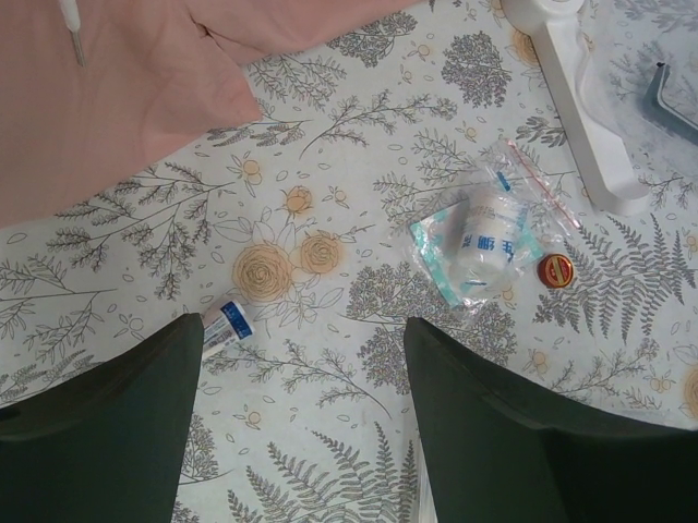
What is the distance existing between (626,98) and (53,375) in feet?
1.57

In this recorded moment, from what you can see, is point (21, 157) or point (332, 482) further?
point (332, 482)

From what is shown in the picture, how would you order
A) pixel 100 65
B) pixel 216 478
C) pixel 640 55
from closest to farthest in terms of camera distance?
pixel 100 65 → pixel 216 478 → pixel 640 55

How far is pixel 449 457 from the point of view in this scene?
10.6cm

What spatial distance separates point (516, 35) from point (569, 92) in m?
0.06

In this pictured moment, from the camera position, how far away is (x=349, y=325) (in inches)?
12.55

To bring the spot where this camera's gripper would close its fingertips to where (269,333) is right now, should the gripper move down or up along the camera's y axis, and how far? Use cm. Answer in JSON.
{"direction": "down", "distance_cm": 2.7}

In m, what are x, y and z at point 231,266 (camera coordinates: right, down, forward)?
(-0.077, 0.003, 0.301)

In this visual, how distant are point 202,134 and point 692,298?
407mm

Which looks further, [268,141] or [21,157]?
[268,141]

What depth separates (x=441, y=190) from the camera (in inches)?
13.81

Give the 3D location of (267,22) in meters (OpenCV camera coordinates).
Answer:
(-0.049, -0.142, 0.276)

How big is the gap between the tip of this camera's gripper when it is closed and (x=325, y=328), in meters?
0.17

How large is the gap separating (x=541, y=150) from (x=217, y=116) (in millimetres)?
252

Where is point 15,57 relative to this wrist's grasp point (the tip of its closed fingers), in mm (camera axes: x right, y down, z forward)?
(-110, -96, 16)

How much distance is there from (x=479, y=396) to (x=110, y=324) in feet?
0.83

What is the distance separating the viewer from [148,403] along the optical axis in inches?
3.80

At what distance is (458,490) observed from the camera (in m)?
0.10

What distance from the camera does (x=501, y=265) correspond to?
0.32 meters

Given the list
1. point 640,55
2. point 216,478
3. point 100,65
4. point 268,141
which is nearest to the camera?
point 100,65

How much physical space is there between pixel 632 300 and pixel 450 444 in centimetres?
34.7

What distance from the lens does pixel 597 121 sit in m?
0.37

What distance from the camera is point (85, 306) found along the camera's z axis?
0.895ft

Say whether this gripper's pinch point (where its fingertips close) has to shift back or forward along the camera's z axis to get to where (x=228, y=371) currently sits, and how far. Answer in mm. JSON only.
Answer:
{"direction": "forward", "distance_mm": 144}

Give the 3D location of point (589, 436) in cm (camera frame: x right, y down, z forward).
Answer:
(2.8, 2.1, 5.8)

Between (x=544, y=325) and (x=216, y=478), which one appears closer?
(x=216, y=478)

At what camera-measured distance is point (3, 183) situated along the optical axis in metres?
0.20
